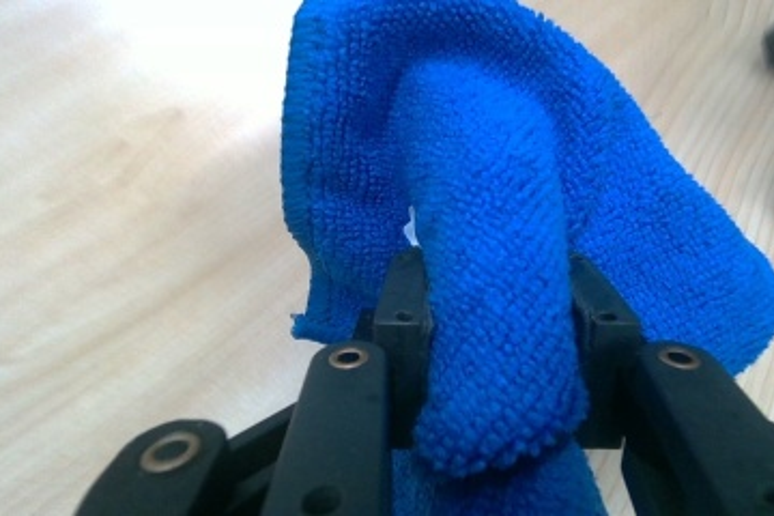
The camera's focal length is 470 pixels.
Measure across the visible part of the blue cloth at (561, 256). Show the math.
Actual size ≈ 10.9 cm
Endpoints: (308, 256), (762, 256)
Size in the image = 762 − 308 = 454 px
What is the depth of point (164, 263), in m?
0.16
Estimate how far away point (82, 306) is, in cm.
15.4
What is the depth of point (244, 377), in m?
0.15
